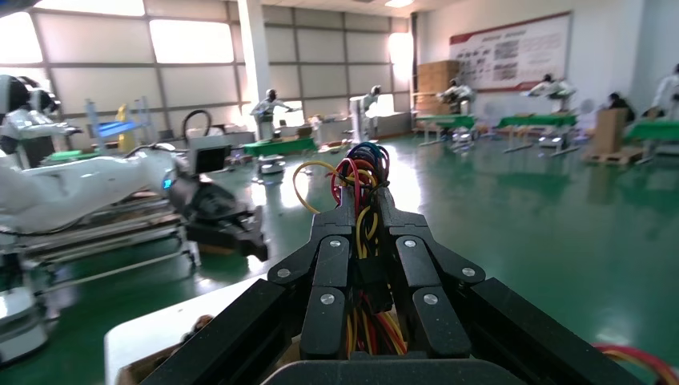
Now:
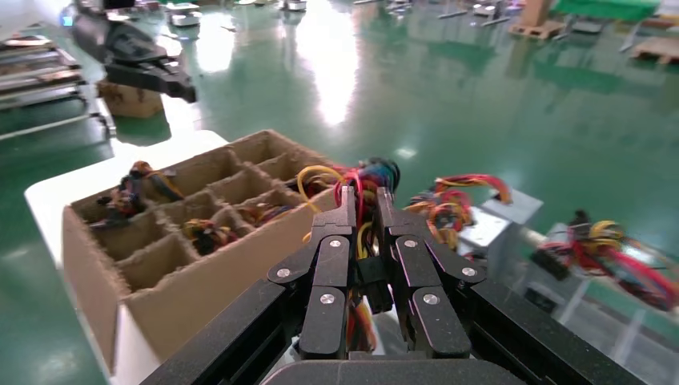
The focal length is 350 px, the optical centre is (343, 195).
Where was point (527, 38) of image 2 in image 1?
[605, 165]
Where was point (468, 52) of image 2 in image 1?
[541, 181]
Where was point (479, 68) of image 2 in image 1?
[555, 196]
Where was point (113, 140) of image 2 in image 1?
[196, 276]
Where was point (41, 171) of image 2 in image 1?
[129, 305]
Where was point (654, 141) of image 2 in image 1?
out of view
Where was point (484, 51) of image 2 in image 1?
[557, 180]
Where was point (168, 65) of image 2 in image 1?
[245, 221]
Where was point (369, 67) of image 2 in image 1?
[438, 201]
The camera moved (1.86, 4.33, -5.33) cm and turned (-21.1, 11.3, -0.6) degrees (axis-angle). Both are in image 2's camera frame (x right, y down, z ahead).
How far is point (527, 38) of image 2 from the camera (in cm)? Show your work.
In image 1: (605, 165)
Lens distortion: small
Corrected for the turn = (605, 165) rotated by (21.1, -11.3, 0.6) degrees = (530, 39)
Parallax in x = 530 - 527 = 3 px, too small to triangulate
Depth by eye ≈ 583.1 cm
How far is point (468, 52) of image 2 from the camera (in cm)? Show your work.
In image 1: (541, 181)
Lens distortion: small
Corrected for the turn = (541, 181) rotated by (21.1, -11.3, 0.6) degrees = (470, 53)
Parallax in x = 470 - 468 = 2 px, too small to triangulate
Depth by eye ≈ 507.8 cm
